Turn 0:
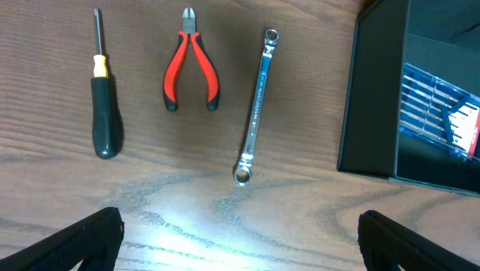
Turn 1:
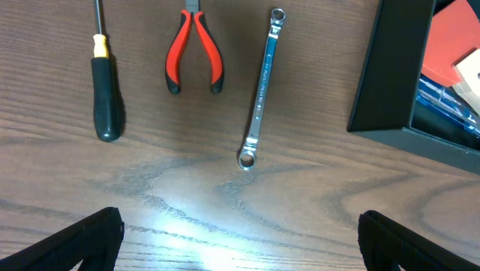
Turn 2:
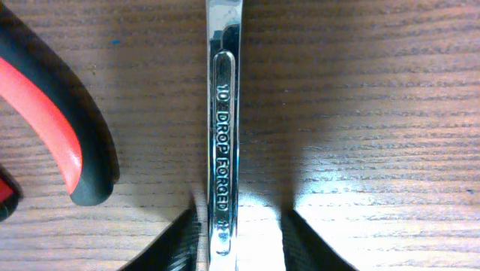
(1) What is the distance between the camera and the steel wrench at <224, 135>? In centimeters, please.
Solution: 7.4
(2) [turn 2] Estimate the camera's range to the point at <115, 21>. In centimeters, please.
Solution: 7.0
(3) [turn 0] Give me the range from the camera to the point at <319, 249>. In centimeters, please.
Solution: 25.4
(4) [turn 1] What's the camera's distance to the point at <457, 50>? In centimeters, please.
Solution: 24.3
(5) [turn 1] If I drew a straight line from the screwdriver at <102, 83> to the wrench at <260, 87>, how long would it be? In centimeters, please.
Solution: 14.6
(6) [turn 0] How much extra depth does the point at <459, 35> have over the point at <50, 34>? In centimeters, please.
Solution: 4.0
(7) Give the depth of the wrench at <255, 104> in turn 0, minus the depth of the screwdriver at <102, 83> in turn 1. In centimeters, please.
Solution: 3.6
